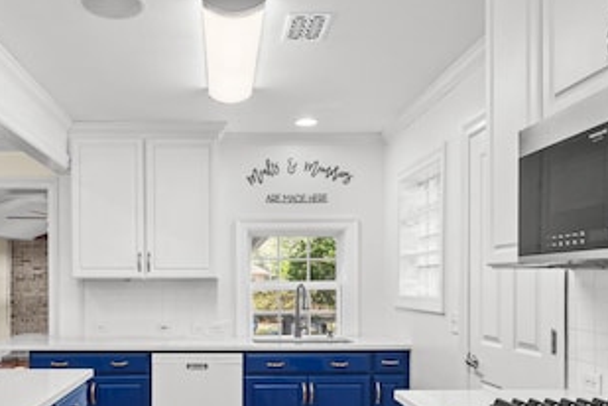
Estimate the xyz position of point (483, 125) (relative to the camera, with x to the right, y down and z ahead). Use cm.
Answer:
(85, -36, 321)

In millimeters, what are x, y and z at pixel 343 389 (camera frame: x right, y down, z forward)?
(254, 1248, 4005)

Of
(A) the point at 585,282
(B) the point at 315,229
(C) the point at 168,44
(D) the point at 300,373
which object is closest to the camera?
(A) the point at 585,282

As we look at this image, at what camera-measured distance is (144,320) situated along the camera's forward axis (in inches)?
175

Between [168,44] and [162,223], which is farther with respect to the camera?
[162,223]

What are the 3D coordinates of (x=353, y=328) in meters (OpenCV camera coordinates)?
(0.36, 0.97, 4.70)

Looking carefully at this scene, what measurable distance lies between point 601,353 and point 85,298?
348 cm

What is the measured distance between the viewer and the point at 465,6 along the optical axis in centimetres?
279

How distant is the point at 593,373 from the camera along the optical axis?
218cm

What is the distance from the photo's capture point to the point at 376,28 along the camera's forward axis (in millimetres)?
2959

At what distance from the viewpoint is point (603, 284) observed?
2.18 metres

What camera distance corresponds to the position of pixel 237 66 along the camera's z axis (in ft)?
9.68

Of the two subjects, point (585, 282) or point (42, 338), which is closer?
point (585, 282)

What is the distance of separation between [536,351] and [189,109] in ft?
8.26

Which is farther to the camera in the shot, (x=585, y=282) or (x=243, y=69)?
(x=243, y=69)

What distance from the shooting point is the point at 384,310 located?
4708mm

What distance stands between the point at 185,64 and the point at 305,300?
2.26 meters

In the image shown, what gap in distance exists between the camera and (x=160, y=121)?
4.22 m

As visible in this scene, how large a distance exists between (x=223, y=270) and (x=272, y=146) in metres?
1.04

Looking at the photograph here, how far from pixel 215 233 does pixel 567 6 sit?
113 inches

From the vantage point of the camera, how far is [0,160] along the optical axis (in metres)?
4.52

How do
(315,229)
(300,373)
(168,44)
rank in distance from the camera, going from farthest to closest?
(315,229) > (300,373) > (168,44)

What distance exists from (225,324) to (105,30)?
2485 millimetres
